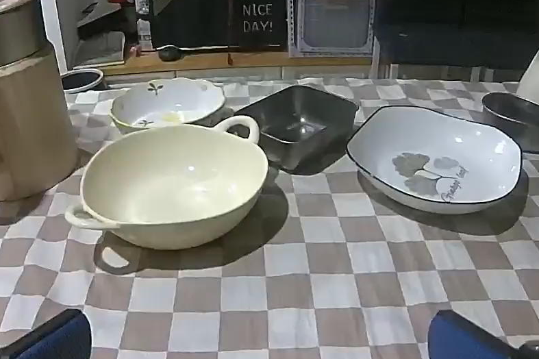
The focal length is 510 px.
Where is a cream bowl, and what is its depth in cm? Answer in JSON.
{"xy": [174, 186], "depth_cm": 54.5}
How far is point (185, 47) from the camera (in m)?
2.262
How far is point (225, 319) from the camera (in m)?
0.397
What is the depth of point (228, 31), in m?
2.212
